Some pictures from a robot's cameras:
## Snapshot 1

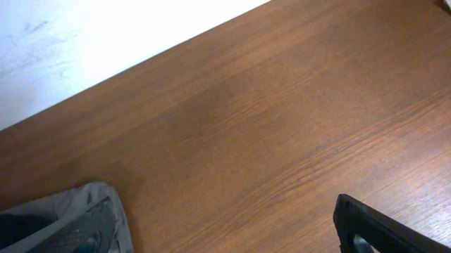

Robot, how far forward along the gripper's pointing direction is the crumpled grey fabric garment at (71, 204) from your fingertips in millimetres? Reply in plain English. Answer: The crumpled grey fabric garment at (71, 204) is 218 mm ahead.
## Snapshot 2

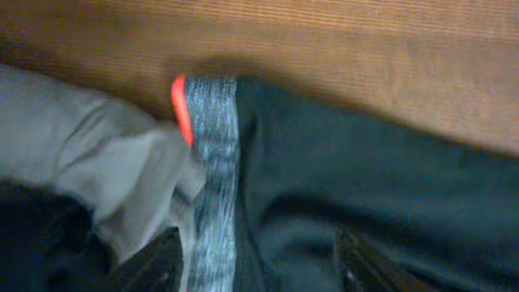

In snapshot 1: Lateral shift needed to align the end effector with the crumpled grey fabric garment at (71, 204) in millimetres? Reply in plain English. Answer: I'd say 265 mm left.
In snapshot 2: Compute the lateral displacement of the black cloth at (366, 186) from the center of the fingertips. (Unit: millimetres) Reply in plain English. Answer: It's 80 mm right.
